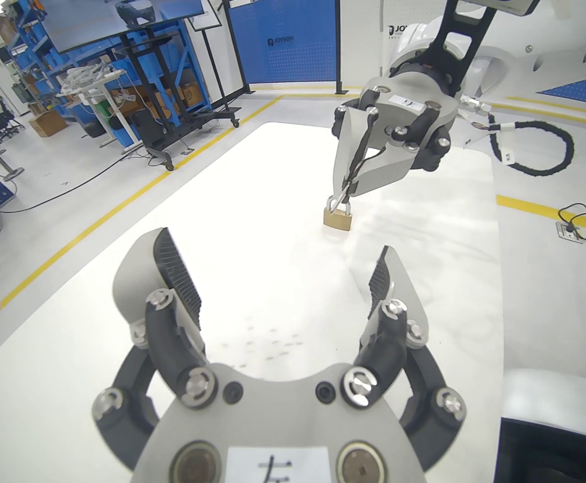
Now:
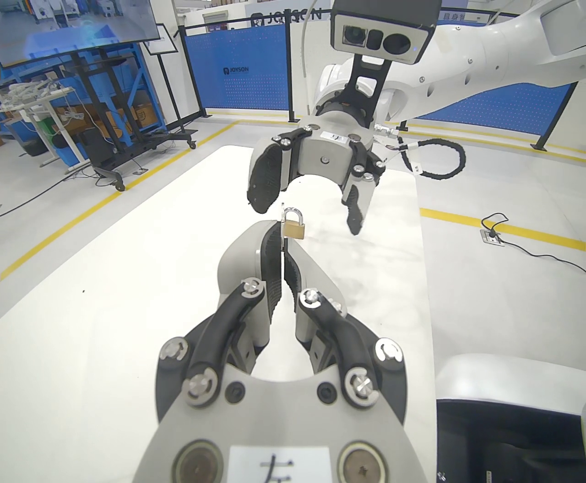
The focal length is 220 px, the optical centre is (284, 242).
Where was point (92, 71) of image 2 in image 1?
[141, 52]
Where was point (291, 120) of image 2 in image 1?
[338, 92]
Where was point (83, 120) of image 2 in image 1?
[135, 102]
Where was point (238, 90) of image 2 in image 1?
[282, 62]
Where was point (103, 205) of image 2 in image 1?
[155, 184]
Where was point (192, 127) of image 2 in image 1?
[236, 104]
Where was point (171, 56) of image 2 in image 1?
[215, 30]
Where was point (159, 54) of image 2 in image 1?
[203, 29]
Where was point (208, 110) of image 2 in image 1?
[251, 85]
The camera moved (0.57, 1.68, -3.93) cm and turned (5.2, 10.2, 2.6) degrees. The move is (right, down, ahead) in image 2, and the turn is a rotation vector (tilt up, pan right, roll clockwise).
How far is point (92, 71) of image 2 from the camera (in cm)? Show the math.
In image 1: (141, 52)
Lens distortion: too large to triangulate
Estimated depth ≈ 171.2 cm
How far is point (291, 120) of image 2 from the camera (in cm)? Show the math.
In image 1: (338, 92)
Lens distortion: small
With the camera's turn undone = (338, 92) rotated by (-5.2, -10.2, -2.6) degrees = (290, 121)
Shift in x = 290 − 291 = -1 px, too small to triangulate
Estimated depth ≈ 311.3 cm
